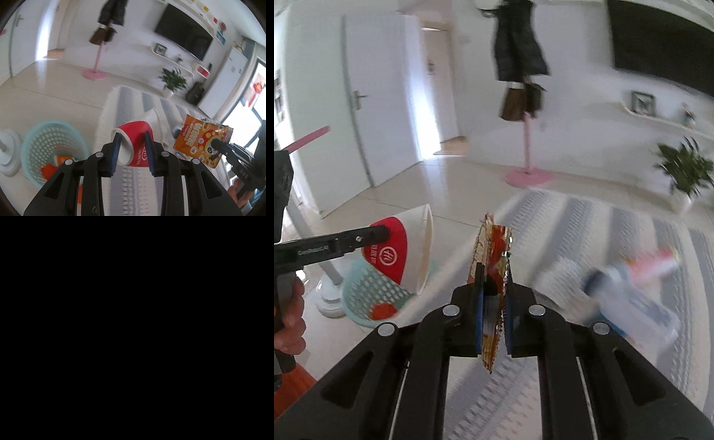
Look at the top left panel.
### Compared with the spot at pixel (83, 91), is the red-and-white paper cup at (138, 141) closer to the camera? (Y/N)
Y.

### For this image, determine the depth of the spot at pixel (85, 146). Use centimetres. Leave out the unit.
29.6

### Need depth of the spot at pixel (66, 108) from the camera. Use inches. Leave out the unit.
30.7

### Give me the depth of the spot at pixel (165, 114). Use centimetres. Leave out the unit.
50.0

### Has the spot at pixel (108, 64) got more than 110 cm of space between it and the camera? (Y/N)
Y.

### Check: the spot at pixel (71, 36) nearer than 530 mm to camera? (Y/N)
N.

